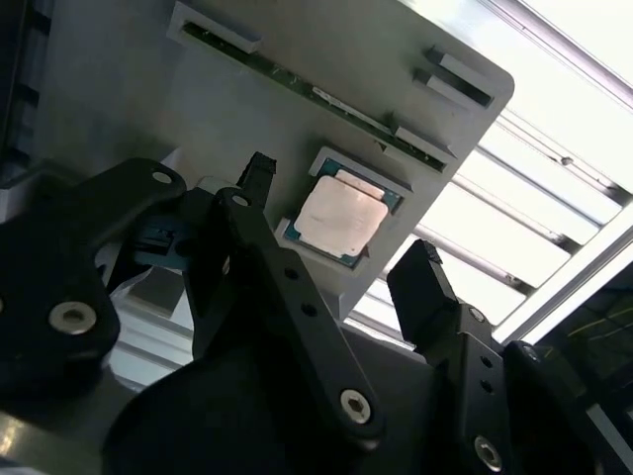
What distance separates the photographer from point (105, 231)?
0.079 m

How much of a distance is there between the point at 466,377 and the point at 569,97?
18.8 centimetres

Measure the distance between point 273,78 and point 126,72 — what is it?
0.263 ft

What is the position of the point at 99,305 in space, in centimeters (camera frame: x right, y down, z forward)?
(-3.5, 1.2, 6.4)

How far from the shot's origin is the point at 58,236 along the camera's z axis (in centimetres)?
7.2

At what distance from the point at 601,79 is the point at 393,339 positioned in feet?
0.673

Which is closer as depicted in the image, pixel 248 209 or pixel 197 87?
pixel 248 209

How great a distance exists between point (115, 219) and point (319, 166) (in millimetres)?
136

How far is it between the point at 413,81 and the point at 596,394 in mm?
1359

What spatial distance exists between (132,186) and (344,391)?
69 millimetres

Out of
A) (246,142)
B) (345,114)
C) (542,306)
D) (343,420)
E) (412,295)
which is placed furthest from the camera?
(542,306)

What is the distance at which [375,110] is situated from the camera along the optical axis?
0.203 m

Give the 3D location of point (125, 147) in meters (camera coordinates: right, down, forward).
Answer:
(-0.106, -0.048, 0.217)

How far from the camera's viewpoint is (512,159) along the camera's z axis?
222 millimetres

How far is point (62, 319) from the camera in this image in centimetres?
5.9

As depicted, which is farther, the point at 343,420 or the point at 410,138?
the point at 410,138

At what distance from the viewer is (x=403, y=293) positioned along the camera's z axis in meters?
0.145

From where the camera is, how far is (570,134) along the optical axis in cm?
21.4

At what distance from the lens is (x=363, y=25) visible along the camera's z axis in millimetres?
185

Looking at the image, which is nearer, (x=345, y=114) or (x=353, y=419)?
(x=353, y=419)

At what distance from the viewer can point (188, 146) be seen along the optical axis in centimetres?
21.6

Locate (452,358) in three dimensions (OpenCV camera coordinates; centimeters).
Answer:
(3.4, 3.0, 9.5)

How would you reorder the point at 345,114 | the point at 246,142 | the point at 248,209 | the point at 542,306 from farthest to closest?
the point at 542,306 > the point at 246,142 > the point at 345,114 > the point at 248,209
